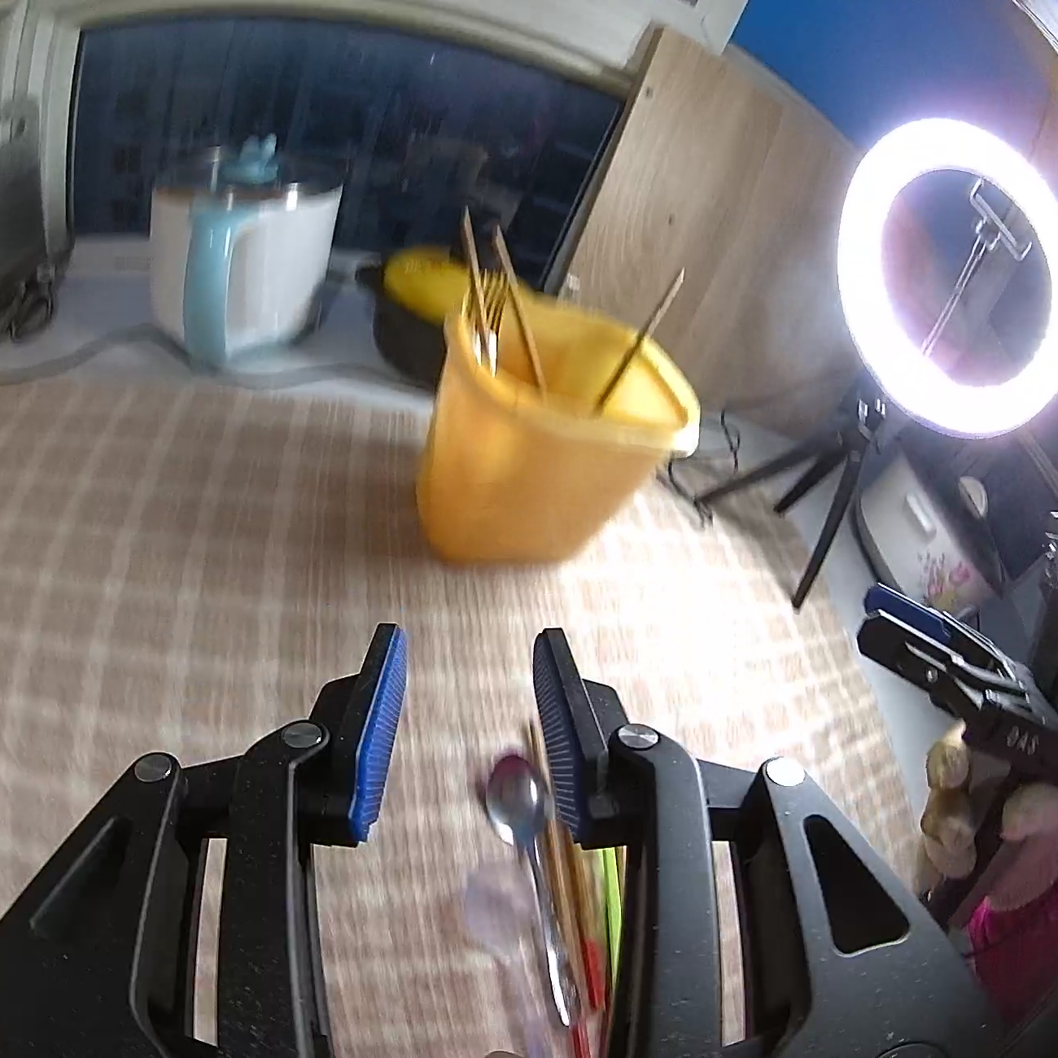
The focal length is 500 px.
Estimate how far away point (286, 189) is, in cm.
30.6
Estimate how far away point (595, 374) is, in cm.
32.3
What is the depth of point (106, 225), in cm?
41.7
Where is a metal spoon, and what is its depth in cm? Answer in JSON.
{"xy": [516, 795], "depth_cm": 22.6}
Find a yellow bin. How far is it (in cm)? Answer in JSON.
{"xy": [521, 475], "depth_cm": 25.3}
